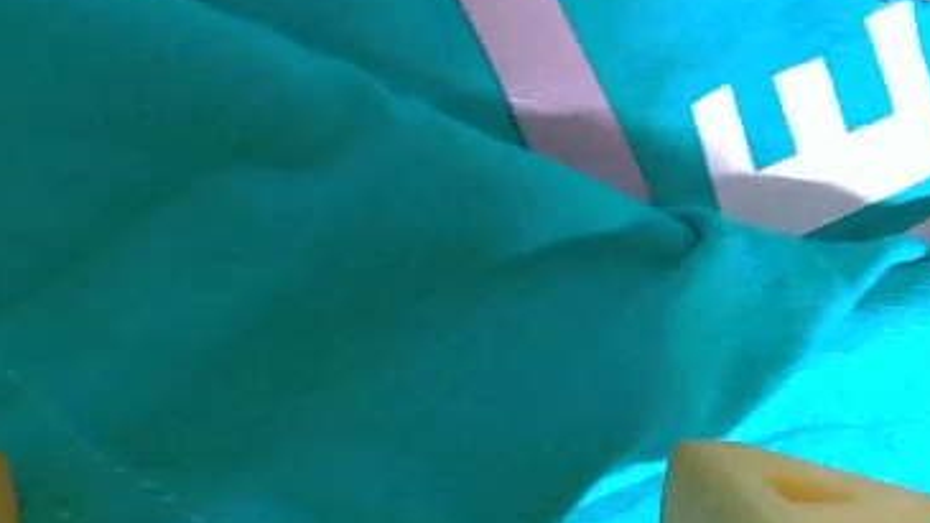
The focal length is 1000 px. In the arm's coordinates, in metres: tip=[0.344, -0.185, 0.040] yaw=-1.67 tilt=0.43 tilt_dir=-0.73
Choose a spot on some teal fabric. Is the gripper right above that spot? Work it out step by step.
Teal fabric: pixel (3, 72)
Spot straight below the gripper: (338, 485)
Error right in the image ≈ -0.029 m
Error up in the image ≈ 0.039 m
Image right, in the arm's axes = (cos(yaw), sin(yaw)) = (cos(-1.67), sin(-1.67)) = (-0.099, -0.995)
Image up, in the arm's axes = (-sin(yaw), cos(yaw)) = (0.995, -0.099)
Move = error right × image right + error up × image up = -0.029 × (-0.099, -0.995) + 0.039 × (0.995, -0.099) = (0.042, 0.025) m
Target = tip + move = (0.344, -0.185) + (0.042, 0.025) = (0.386, -0.160) m
Distance to move = √(0.042² + 0.025²) = 0.049 m
Lined up (within 0.02 m)? 0.049 ≥ 0.02, so no
